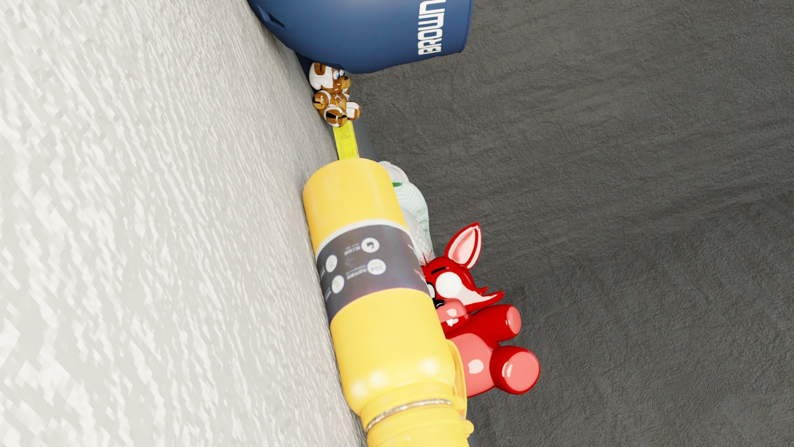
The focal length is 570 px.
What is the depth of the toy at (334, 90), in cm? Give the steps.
Opposite edges: (315, 62), (340, 127)
Real size ≈ 10.2 cm
Size in the image = √((340 - 315)² + (127 - 62)²) = 70 px
Depth = focal length · real size / size in the image = 570 · 10.2 / 70 = 83.1 cm
